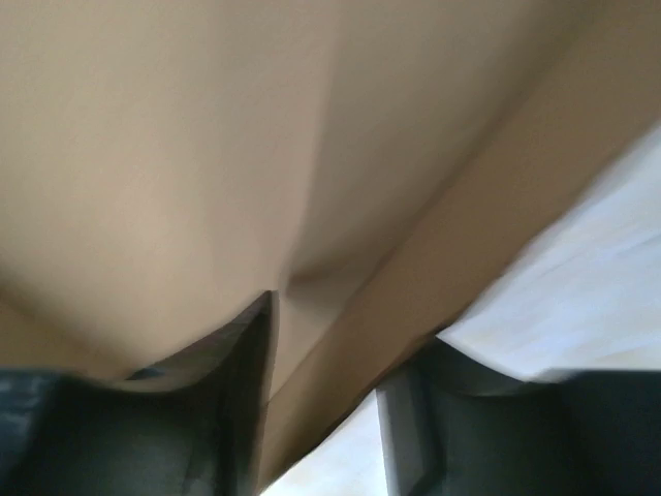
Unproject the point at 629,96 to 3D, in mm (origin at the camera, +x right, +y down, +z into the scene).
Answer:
(70, -36, 93)

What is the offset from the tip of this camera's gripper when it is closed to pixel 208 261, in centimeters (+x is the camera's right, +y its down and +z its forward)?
(-4.5, -1.6, 1.2)

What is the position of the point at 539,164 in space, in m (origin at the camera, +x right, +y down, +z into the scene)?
(0.054, -0.022, 0.104)

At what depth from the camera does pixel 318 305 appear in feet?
0.517

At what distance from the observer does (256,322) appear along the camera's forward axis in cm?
12.9

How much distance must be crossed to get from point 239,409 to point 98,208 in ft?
0.346

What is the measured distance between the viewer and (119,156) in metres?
0.148

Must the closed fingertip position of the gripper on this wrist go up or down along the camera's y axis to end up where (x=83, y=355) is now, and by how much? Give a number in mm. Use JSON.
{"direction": "down", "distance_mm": 34}

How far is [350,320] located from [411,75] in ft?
0.274

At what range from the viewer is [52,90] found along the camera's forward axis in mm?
141

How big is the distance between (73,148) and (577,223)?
17.6 cm

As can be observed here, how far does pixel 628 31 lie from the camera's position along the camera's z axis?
9.3 centimetres

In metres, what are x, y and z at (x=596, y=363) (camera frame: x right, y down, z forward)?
(0.096, 0.040, 0.144)

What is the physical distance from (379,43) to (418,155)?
34 mm

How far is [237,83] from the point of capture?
0.415 feet

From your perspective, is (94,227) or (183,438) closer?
(183,438)

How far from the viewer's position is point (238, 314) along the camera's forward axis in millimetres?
118

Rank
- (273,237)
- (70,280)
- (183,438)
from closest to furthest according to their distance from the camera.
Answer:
1. (183,438)
2. (273,237)
3. (70,280)

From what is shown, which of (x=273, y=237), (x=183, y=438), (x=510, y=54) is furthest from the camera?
(x=273, y=237)

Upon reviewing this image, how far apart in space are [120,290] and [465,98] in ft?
0.530

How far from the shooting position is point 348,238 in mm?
142

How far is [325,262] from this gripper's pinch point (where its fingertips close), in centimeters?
1.6

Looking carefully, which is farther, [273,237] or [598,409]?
[273,237]

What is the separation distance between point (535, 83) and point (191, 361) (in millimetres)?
108

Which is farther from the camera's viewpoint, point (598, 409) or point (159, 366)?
point (159, 366)

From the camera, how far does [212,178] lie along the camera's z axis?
0.471 ft

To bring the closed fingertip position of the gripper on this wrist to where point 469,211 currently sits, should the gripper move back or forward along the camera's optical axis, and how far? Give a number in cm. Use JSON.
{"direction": "back", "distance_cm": 3.5}
